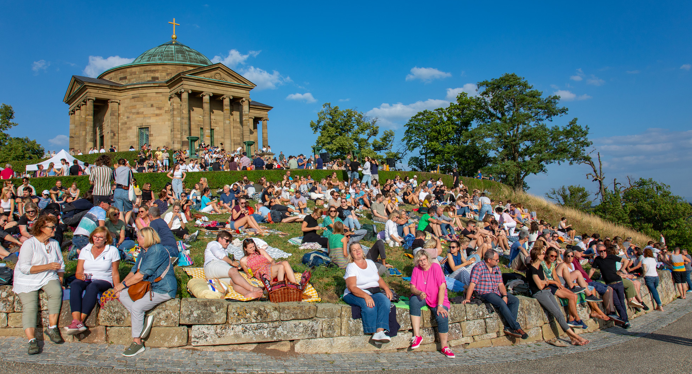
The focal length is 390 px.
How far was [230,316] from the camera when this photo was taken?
5535mm

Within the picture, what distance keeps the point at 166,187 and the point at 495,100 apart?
37.6 meters

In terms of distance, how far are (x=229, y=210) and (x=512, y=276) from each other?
32.5ft

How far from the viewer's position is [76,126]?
3613 centimetres

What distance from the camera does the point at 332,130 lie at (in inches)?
1950

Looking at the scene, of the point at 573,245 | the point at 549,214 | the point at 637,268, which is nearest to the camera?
the point at 637,268

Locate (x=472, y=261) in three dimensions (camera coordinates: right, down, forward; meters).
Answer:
(2.77, 1.63, 8.50)

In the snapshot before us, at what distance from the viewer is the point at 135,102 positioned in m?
35.1

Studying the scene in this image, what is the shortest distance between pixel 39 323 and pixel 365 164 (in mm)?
16290

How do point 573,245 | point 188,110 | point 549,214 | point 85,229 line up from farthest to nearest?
point 188,110 > point 549,214 > point 573,245 > point 85,229

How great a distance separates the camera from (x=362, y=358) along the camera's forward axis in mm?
5667

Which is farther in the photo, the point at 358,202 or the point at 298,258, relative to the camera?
the point at 358,202

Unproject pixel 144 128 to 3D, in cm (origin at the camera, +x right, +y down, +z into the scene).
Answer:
(-1822, -529, 3531)

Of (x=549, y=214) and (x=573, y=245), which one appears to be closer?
(x=573, y=245)

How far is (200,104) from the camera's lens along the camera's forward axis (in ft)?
116

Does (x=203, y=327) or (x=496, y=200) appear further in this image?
(x=496, y=200)

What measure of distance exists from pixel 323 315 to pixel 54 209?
7.90 metres

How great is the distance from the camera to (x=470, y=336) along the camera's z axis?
6632mm

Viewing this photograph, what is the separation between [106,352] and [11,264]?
3.08m

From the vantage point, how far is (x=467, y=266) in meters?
8.32

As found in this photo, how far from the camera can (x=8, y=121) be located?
44735 millimetres

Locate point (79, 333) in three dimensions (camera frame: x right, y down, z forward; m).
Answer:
(-3.62, 1.99, 5.32)

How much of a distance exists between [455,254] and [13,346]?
799 centimetres
